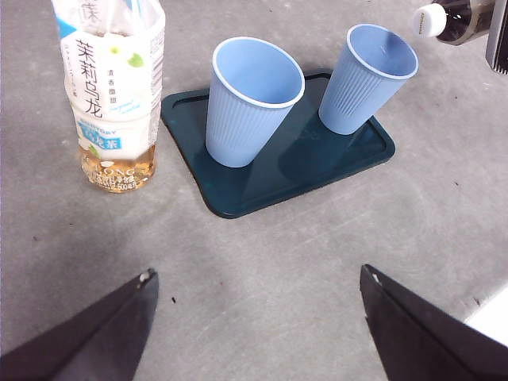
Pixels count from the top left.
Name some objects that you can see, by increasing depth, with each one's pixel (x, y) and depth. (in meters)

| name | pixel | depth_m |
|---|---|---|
| light blue cup | [255, 83] | 0.358 |
| dark green tray | [302, 155] | 0.419 |
| light blue cup | [374, 63] | 0.434 |

